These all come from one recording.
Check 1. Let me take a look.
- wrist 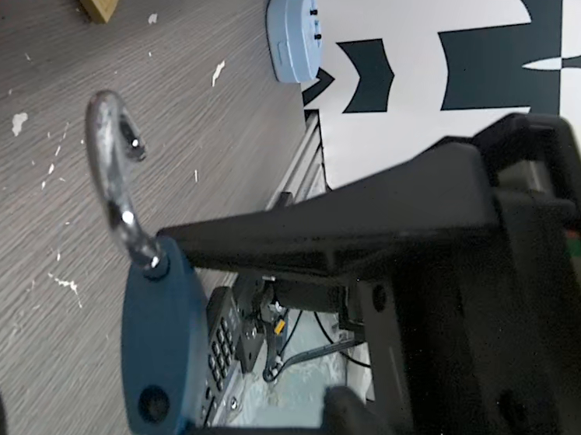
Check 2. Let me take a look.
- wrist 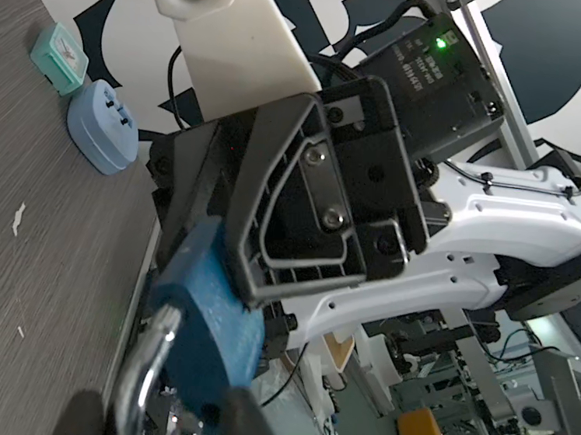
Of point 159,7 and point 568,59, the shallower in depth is point 159,7.
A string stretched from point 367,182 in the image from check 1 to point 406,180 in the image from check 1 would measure 9 mm.
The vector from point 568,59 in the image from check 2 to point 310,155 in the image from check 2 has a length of 664 mm.
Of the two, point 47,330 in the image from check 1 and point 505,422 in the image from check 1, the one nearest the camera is point 505,422 in the image from check 1.
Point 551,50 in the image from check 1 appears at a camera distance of 691 mm.
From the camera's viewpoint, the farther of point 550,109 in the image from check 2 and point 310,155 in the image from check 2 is point 550,109 in the image from check 2.
